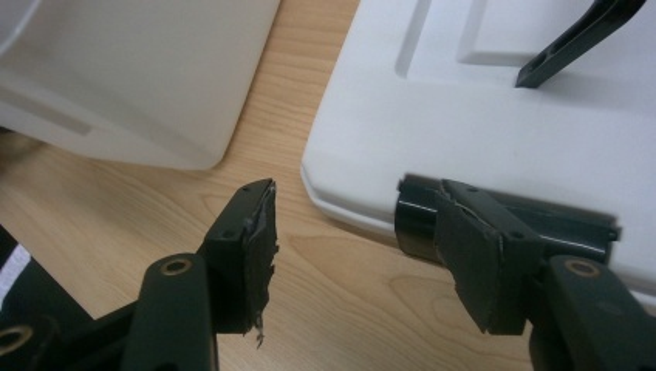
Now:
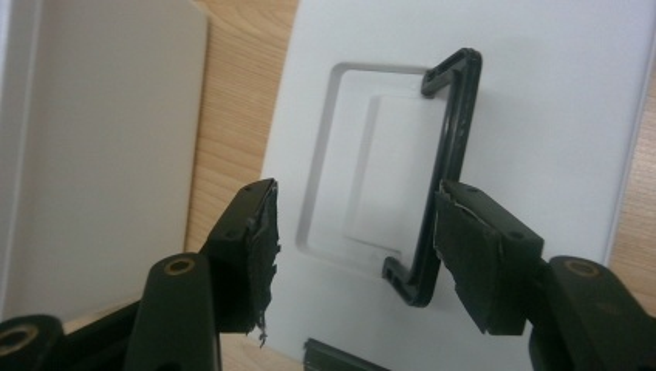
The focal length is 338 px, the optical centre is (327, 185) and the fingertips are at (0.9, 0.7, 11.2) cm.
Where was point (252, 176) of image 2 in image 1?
[332, 53]
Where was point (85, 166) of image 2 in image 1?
out of view
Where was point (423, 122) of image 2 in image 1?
out of view
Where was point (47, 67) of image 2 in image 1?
out of view
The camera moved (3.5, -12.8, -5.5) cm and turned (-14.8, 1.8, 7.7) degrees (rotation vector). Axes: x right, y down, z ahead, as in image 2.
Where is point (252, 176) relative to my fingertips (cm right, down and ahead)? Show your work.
In image 1: (332, 53)
Lens distortion: small
Without the rotation = (332, 53) rotated by (14.8, -1.8, -7.7) degrees = (294, -60)
Shift in y = -60 - 176 = -236 px
Pixels from centre = -60 - 185 = -245 px
Depth = (focal length * move down - pixels from centre * move ahead) / shift = (338 * (-12.8) - (-245) * (-5.5)) / (-236) = (-4326.4 - 1347.5) / (-236) = -5673.9 / (-236) = 24.0 cm
Right of the camera = (x - centre x) * depth / focal length = (252 - 327) * 24.0 / 338 = -5.3 cm
Down from the camera = (y - centre y) * depth / focal length = (176 - 185) * 24.0 / 338 = -0.6 cm
From the fingertips = (right, down, depth) - fingertips = (-5.3, -0.6, 24.0) - (0.9, 0.7, 11.2) = (-6.2, -1.3, 12.8) cm
Between the fingers? no
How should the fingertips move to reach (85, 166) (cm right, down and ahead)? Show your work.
In image 1: out of view, so can't triangulate
Depth ~ 17.3 cm
Right of the camera = (x - centre x) * depth / focal length = (85 - 327) * 17.3 / 338 = -12.4 cm
Down from the camera = (y - centre y) * depth / focal length = (166 - 185) * 17.3 / 338 = -1.0 cm
From the fingertips = (right, down, depth) - fingertips = (-12.4, -1.0, 17.3) - (0.9, 0.7, 11.2) = (-13.3, -1.7, 6.1) cm
Between the fingers? no
